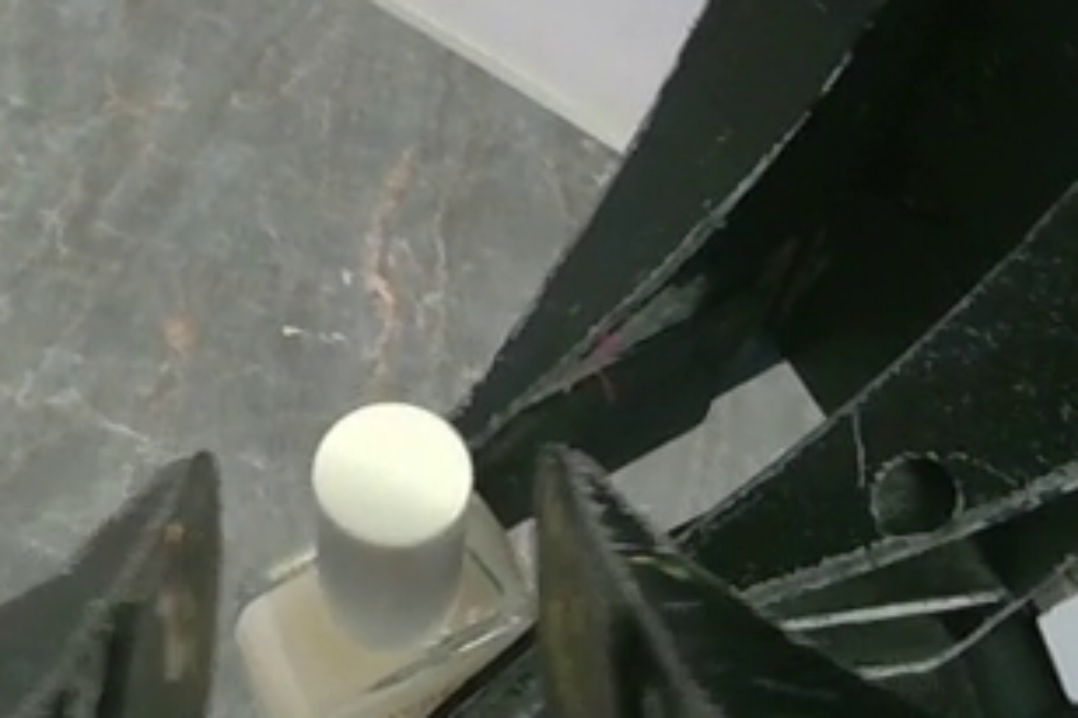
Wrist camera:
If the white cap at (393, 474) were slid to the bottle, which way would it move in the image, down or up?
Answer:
down
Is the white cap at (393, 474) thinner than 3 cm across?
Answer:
yes
